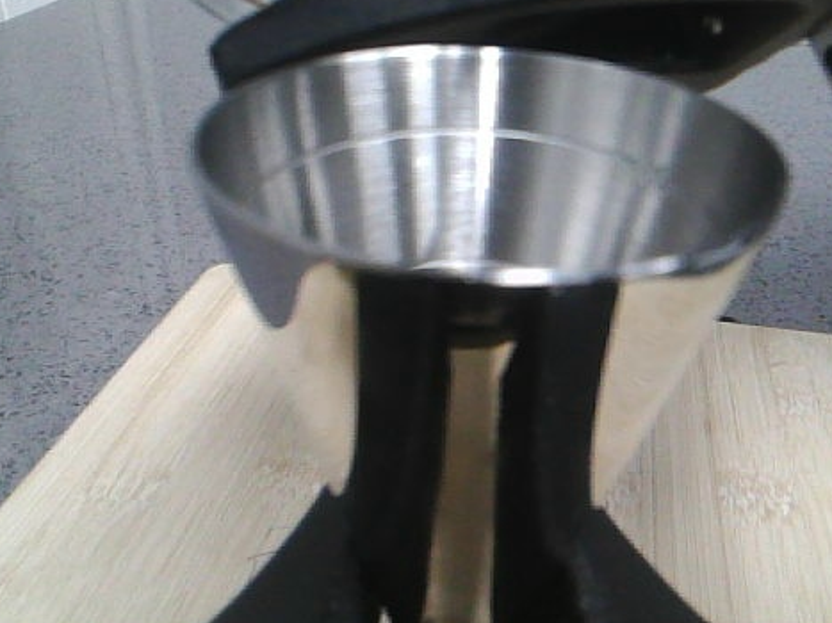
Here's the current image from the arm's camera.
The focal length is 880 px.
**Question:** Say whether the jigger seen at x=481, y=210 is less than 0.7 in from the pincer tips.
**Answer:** No.

